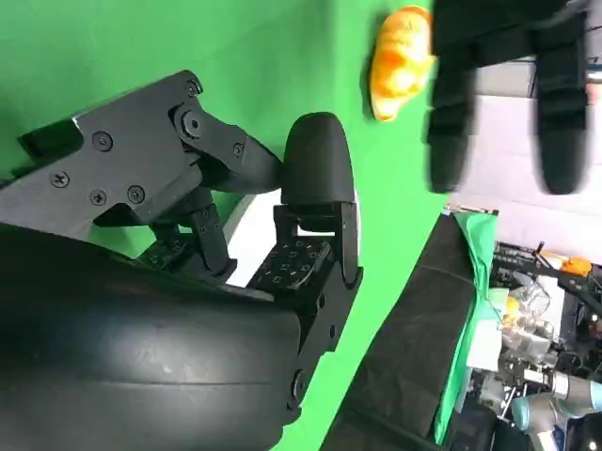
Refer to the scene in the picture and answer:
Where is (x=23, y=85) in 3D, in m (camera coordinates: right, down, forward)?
(-0.106, -0.056, 0.140)

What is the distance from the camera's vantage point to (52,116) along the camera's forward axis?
151 millimetres

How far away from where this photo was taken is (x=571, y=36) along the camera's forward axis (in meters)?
0.170

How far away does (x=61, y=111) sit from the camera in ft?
0.501

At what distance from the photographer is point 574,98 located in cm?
17.8

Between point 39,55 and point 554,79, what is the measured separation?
23.0 cm

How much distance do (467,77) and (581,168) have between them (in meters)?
0.076

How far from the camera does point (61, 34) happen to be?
14.7 centimetres

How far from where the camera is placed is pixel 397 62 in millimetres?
342

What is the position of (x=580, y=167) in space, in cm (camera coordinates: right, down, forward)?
(14.3, -3.2, 18.6)

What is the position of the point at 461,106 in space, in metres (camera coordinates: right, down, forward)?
(0.090, -0.069, 0.207)

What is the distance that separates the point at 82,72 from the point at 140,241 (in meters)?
0.084

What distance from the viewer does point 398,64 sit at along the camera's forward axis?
0.342 metres

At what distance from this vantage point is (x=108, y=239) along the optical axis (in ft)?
0.592

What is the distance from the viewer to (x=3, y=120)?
138mm
